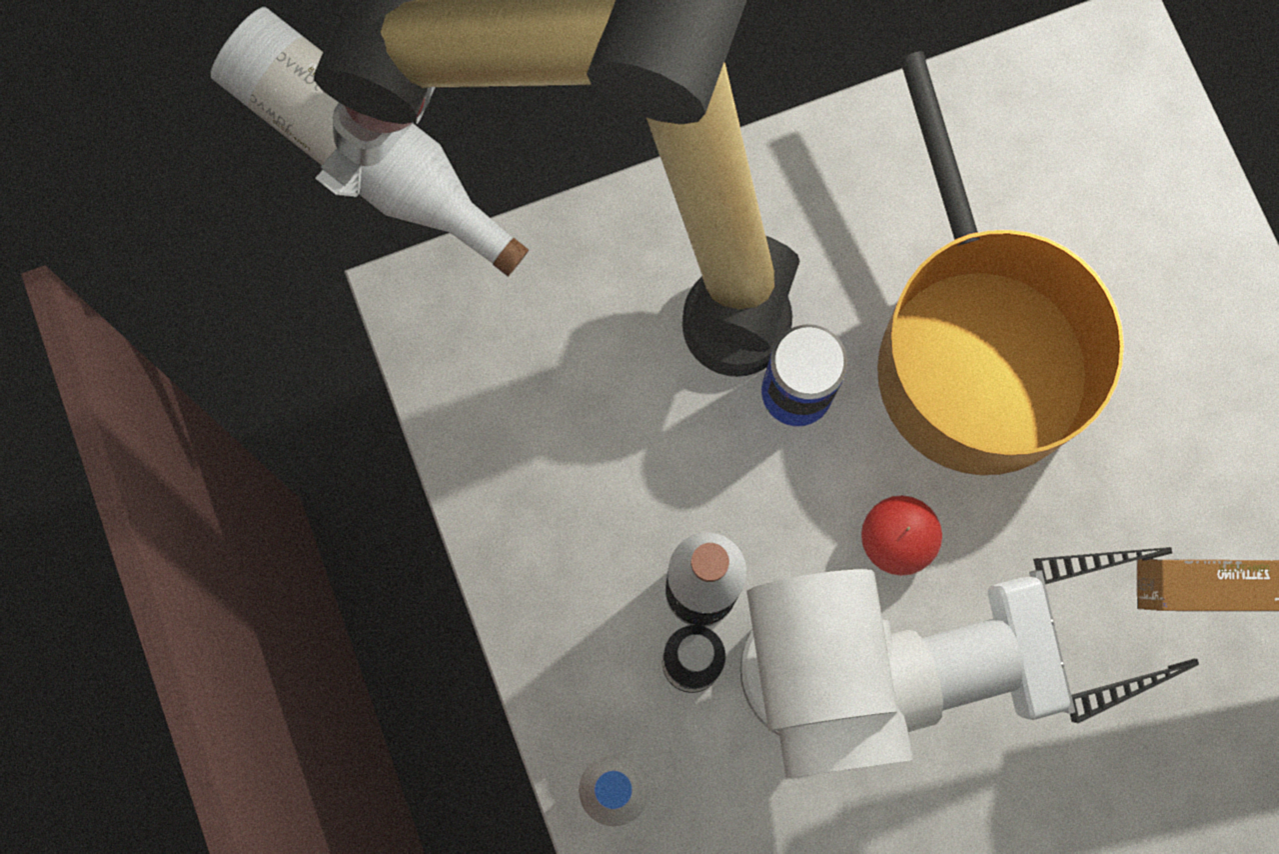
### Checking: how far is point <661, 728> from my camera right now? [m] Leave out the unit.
1.58

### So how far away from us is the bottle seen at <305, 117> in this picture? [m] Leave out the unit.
1.49

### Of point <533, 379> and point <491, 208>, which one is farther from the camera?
point <491, 208>

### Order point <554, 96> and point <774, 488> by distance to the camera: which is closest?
point <774, 488>

